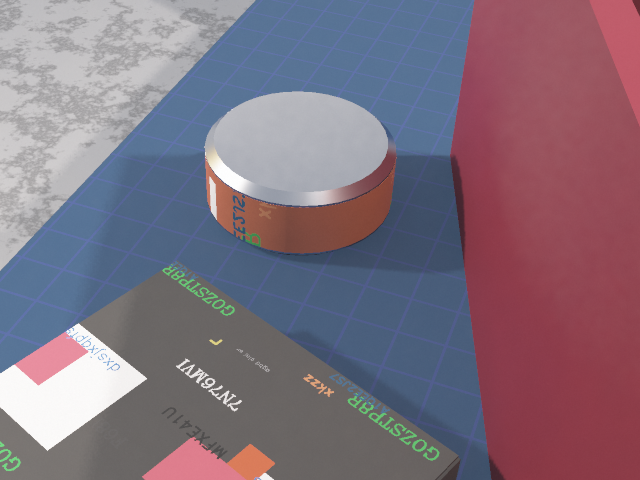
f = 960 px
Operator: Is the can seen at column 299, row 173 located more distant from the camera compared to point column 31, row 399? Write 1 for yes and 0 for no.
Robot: 1
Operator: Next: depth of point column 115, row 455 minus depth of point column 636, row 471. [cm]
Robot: ~11.0 centimetres
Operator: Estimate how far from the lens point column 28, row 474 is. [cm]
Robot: ~29.1 centimetres
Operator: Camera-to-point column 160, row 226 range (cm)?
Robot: ~42.7 centimetres
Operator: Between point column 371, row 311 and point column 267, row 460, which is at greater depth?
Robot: Point column 371, row 311
